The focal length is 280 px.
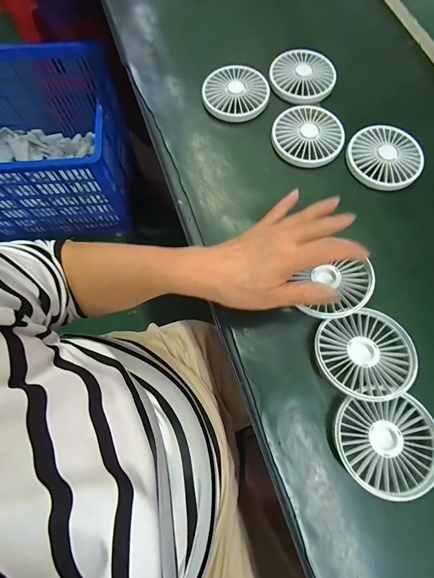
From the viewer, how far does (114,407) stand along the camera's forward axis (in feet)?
0.710

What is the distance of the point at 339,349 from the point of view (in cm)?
27.6

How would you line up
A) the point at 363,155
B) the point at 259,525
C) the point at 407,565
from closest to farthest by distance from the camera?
1. the point at 407,565
2. the point at 363,155
3. the point at 259,525

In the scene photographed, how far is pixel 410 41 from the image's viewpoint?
41.7 centimetres

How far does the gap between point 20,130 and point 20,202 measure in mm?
449

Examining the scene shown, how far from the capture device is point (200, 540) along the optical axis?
0.277 meters

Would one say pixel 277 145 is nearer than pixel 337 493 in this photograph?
No

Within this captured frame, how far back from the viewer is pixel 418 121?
37.5 centimetres

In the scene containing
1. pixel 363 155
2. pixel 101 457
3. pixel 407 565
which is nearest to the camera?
pixel 101 457

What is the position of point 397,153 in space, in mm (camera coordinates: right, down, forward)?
(215, -161, 340)

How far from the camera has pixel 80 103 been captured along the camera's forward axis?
1.086m

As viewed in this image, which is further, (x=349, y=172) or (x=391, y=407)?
(x=349, y=172)

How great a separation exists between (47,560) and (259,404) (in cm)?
18.9

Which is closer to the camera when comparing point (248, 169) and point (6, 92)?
point (248, 169)

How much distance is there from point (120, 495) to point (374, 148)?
1.407ft

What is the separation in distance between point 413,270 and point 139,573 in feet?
1.223

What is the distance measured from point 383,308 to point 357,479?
0.160m

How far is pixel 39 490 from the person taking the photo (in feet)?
0.509

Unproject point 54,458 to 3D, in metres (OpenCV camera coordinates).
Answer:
(-0.096, 0.100, 0.168)

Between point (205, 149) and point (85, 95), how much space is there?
3.278 feet

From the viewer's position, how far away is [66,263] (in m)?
0.291

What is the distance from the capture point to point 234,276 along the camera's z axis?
23.7 centimetres

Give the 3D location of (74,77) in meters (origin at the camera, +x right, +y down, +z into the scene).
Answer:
(-0.495, -0.735, 0.989)
